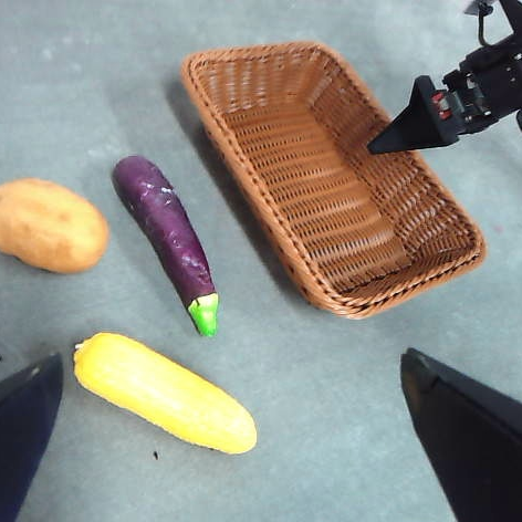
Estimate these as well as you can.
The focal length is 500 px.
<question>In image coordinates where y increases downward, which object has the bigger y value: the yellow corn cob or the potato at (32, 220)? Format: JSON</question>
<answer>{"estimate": "the yellow corn cob"}</answer>
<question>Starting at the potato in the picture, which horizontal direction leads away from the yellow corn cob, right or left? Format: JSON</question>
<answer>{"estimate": "left"}</answer>
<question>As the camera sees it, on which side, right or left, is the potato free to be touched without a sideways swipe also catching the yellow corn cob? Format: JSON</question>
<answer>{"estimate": "left"}</answer>
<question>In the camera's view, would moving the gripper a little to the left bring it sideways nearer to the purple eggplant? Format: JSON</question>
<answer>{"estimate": "yes"}</answer>
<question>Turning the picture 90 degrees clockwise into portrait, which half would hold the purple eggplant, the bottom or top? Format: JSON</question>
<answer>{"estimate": "top"}</answer>
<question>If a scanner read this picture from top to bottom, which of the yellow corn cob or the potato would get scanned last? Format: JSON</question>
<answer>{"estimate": "the yellow corn cob"}</answer>
